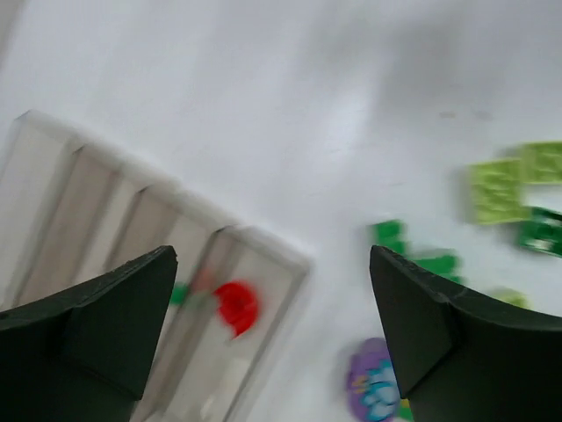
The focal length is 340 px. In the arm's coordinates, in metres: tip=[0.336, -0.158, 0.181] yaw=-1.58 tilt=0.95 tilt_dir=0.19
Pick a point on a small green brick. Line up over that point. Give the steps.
Small green brick: at (496, 180)
Going straight down, the gripper lands at: (329, 239)
Gap right in the image ≈ 0.131 m
Gap up in the image ≈ 0.044 m
Image right, in the arm's axes = (cos(yaw), sin(yaw)) = (cos(-1.58), sin(-1.58)) = (-0.009, -1.000)
Image up, in the arm's axes = (-sin(yaw), cos(yaw)) = (1.000, -0.009)
Move = gap right · image right + gap up · image up = 0.131 · (-0.009, -1.000) + 0.044 · (1.000, -0.009) = (0.043, -0.131) m
Goal = tip + move = (0.336, -0.158) + (0.043, -0.131) = (0.379, -0.289) m
Distance to move = √(0.043² + (-0.131)²) = 0.138 m
Lined up before moving (within 0.02 m)? 0.138 ≥ 0.02, so no
